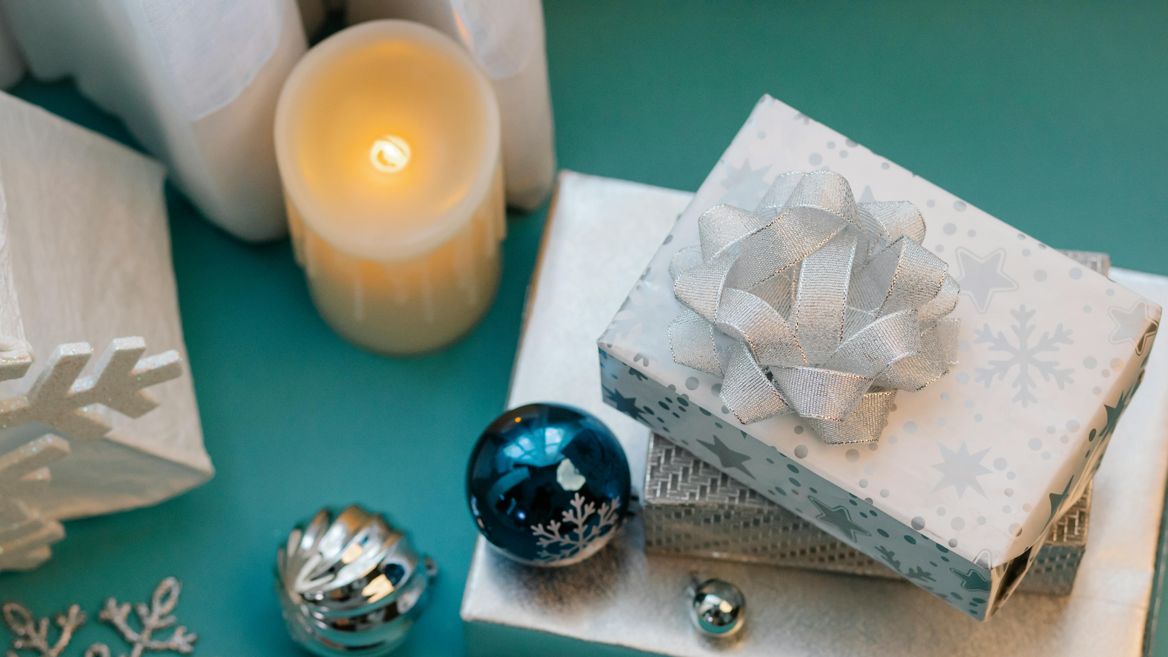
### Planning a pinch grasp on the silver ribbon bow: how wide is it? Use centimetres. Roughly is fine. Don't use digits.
Nine centimetres

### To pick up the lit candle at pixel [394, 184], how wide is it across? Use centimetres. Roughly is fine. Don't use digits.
Eight centimetres

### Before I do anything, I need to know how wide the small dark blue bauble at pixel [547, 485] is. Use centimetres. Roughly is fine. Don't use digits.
Five centimetres

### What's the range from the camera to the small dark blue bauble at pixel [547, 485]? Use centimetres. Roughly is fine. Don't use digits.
Sixty centimetres

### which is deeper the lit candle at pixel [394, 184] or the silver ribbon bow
The lit candle

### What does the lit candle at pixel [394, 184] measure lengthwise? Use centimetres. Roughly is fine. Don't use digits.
Twelve centimetres

